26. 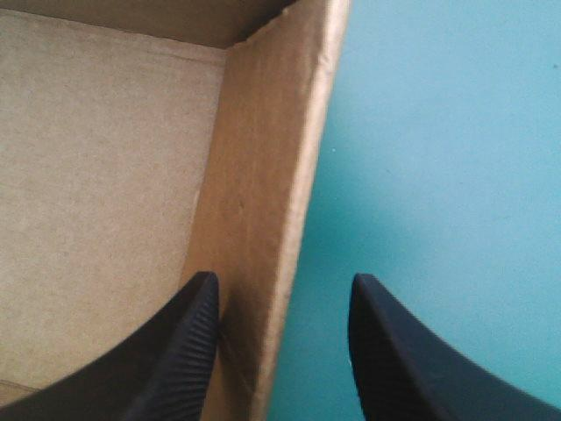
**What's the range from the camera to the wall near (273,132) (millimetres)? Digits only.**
112

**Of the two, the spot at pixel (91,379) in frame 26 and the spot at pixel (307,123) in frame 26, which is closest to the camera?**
spot at pixel (91,379) in frame 26

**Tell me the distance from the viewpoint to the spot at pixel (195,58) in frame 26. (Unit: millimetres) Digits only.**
184

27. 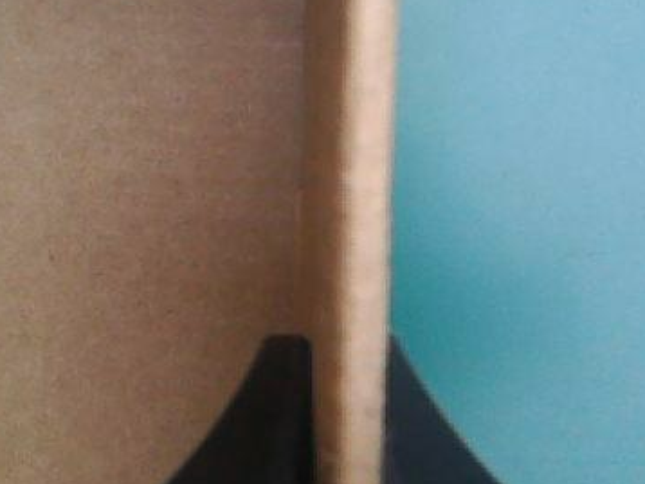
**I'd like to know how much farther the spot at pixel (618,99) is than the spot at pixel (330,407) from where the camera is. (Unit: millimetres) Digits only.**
96

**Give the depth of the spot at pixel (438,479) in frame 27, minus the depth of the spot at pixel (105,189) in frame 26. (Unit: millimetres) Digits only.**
-106

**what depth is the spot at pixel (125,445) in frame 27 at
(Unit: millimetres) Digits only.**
181

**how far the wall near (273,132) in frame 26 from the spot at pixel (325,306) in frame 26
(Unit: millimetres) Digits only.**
112

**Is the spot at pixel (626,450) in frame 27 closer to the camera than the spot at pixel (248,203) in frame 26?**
nope

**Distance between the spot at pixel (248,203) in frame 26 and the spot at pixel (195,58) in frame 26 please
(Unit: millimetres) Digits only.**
89

